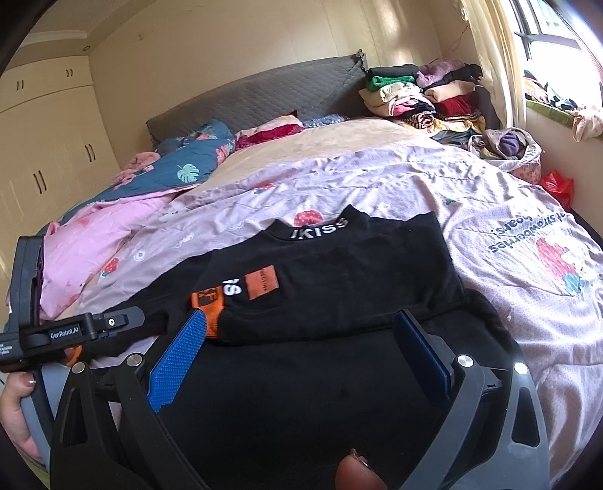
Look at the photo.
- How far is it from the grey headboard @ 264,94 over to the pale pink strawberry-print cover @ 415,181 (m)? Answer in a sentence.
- They're about 1.761 meters apart.
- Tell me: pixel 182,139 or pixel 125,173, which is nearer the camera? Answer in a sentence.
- That would be pixel 125,173.
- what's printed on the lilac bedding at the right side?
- dark lettering and a strawberry-like picture
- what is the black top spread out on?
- it's lying on a bed with light, printed bedding.
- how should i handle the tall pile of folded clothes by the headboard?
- support it from underneath and keep it level so the stack doesn't topple.
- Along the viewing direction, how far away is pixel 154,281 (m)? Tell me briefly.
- Somewhere near 0.365 meters.
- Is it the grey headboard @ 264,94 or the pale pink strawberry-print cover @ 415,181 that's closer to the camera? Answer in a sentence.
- That's the pale pink strawberry-print cover.
